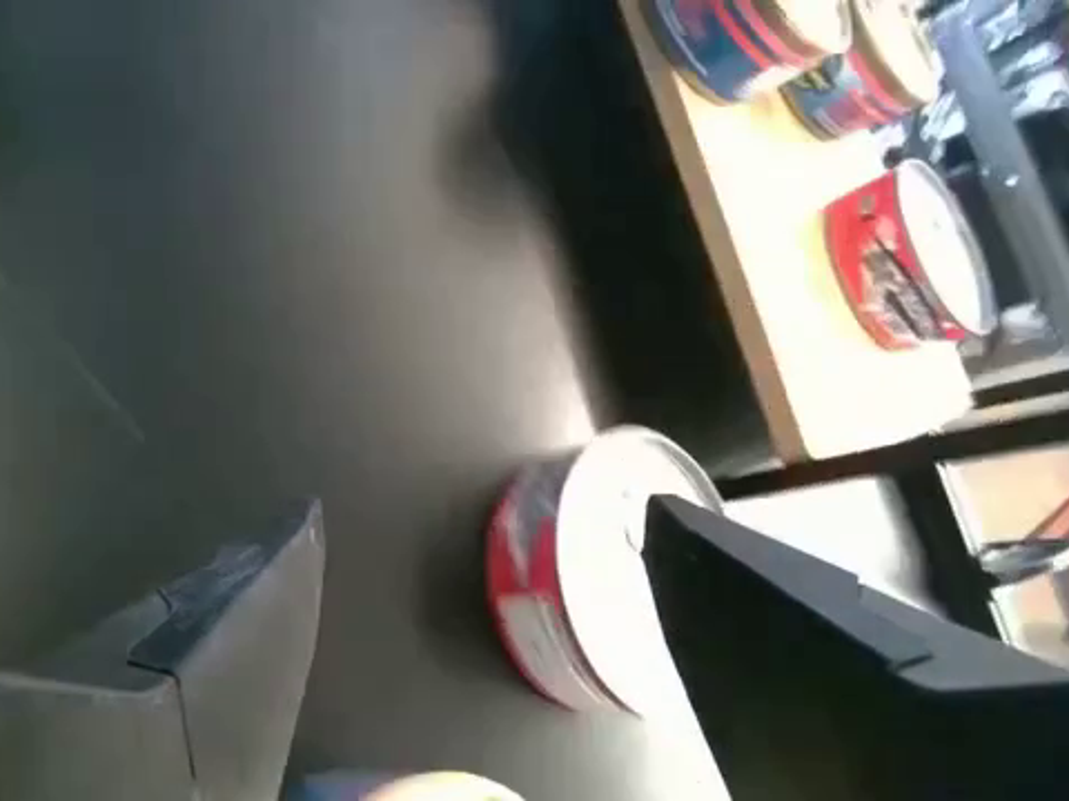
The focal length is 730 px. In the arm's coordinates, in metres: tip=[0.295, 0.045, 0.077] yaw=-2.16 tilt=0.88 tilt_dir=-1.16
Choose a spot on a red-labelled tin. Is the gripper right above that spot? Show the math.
Red-labelled tin: at (909, 265)
Going straight down, the gripper lands at: (272, 579)
Gap right in the image ≈ 0.244 m
Gap up in the image ≈ 0.138 m
Image right, in the arm's axes = (cos(yaw), sin(yaw)) = (cos(-2.16), sin(-2.16)) = (-0.556, -0.831)
Image up, in the arm's axes = (-sin(yaw), cos(yaw)) = (0.831, -0.556)
Move = gap right · image right + gap up · image up = 0.244 · (-0.556, -0.831) + 0.138 · (0.831, -0.556) = (-0.021, -0.279) m
New position = tip + move = (0.295, 0.045) + (-0.021, -0.279) = (0.274, -0.234) m
Length of the move = √((-0.021)² + (-0.279)²) = 0.280 m
Lined up (within 0.02 m)? 0.280 ≥ 0.02, so no
